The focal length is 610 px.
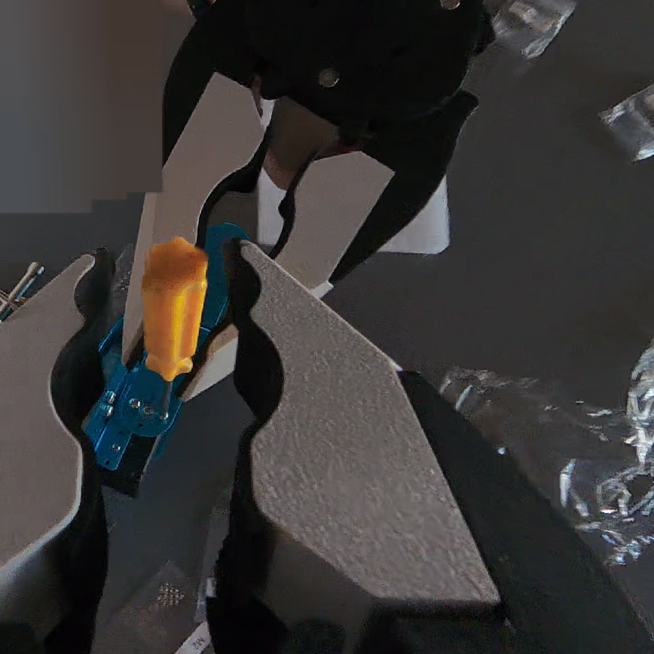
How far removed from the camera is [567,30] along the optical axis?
47.0cm

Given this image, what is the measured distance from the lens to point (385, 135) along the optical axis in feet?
0.660

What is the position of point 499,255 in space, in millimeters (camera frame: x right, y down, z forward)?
(100, -46, 422)

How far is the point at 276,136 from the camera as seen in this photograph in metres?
0.222

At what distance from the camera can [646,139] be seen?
46.0 cm

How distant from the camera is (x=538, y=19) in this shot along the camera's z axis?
1.523 ft

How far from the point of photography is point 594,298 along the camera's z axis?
430mm

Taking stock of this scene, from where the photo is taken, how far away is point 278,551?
0.233ft

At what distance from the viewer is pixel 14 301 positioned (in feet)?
1.104

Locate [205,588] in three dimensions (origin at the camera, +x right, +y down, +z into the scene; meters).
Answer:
(-0.071, 0.147, 0.338)

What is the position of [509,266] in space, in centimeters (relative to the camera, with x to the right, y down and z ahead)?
(10.6, -3.9, 42.2)

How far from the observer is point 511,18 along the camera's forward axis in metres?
0.462
